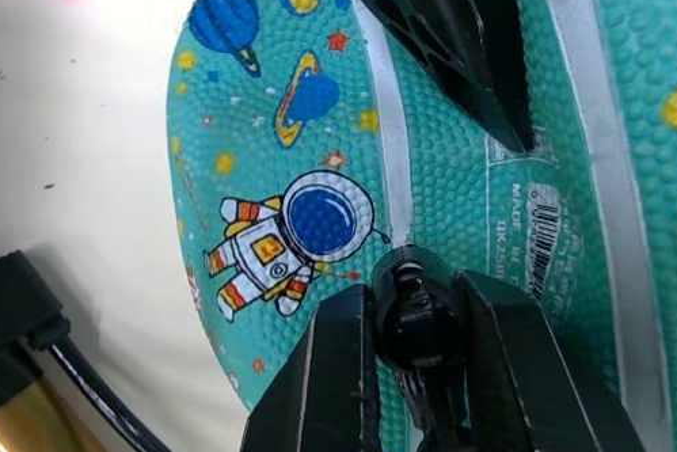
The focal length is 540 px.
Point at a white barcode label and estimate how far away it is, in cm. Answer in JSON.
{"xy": [543, 202], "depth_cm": 9.7}
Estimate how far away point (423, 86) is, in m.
0.108
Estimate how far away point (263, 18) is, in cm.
11.6
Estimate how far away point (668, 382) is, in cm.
8.0
